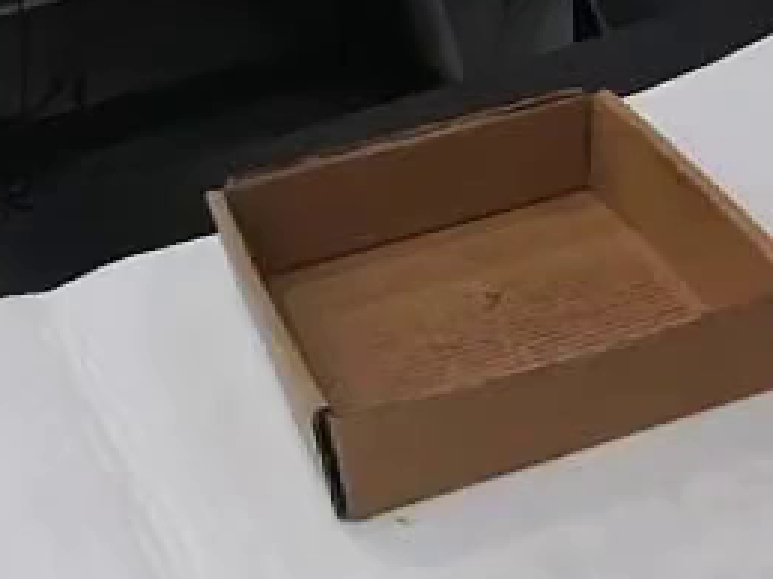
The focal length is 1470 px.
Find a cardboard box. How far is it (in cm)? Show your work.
Position in the image: (493, 290)
Opposite edges: (272, 358), (735, 209)
Span in the image = sqrt((735 - 272)**2 + (358 - 209)**2) = 486 px
True span ~ 15.4 cm
Depth = focal length * true span / span in the image = 1470 * 15.4 / 486 = 46.6 cm
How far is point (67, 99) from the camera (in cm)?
218.2
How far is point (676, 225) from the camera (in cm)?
50.2
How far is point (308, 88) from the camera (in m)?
2.24
